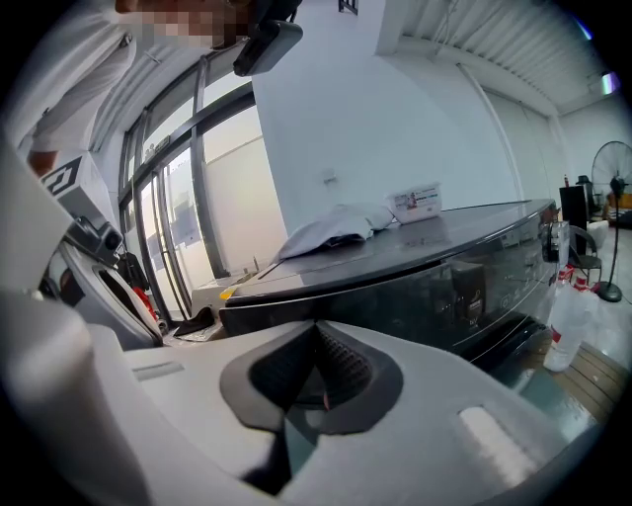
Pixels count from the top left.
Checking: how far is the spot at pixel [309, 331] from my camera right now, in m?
0.094
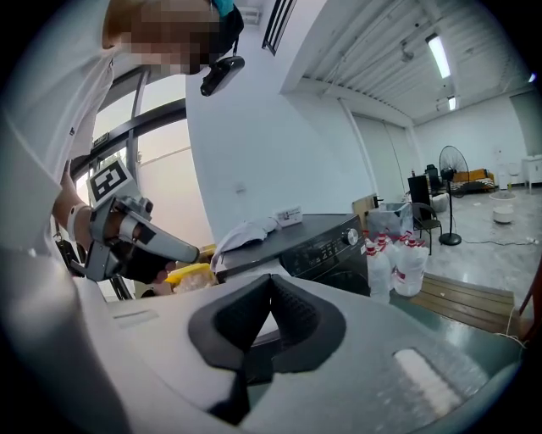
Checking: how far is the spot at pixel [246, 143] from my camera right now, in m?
1.190
